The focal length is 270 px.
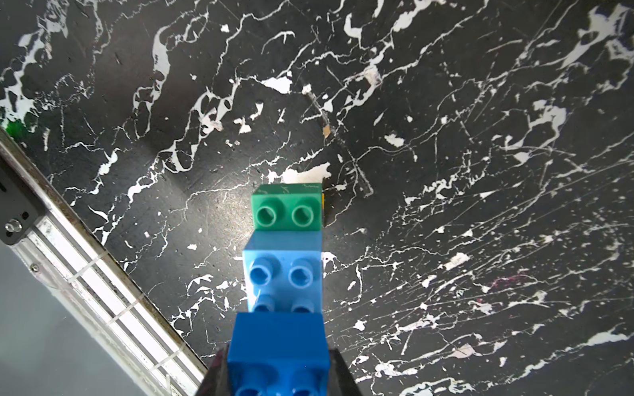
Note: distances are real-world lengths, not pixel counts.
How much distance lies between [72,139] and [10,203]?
0.10m

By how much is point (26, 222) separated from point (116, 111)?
6.23 inches

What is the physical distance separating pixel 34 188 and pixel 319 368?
0.34m

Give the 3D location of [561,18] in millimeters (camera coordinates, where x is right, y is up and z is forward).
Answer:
(156, 108, 200)

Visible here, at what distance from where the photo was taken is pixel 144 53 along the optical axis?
20.7cm

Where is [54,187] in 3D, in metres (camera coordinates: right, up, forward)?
(-0.267, 0.010, 0.240)

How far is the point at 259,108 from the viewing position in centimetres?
21.7

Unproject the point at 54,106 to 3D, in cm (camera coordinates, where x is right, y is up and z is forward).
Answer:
(-24.1, 7.9, 21.9)

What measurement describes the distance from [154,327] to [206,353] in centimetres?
6.7

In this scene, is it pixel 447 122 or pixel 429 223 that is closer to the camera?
pixel 447 122

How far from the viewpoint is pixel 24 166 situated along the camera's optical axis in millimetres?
236

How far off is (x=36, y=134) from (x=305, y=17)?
26.8 centimetres

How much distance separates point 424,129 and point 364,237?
9.4 cm

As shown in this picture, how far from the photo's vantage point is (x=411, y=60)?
20.7cm

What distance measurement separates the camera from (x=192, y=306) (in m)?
0.27

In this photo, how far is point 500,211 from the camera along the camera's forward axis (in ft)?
0.77

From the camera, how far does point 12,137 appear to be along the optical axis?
0.23 metres

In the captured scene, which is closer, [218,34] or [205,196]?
[218,34]

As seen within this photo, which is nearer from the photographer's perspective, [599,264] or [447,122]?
[447,122]

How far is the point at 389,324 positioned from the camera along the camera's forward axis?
268 millimetres

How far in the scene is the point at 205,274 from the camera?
26.1 cm
